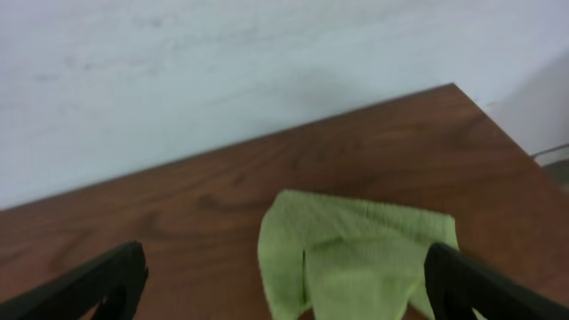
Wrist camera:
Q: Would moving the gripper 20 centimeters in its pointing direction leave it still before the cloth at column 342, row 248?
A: no
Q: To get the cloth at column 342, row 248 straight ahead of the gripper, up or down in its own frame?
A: down
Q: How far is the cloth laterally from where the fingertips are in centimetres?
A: right by 5.2
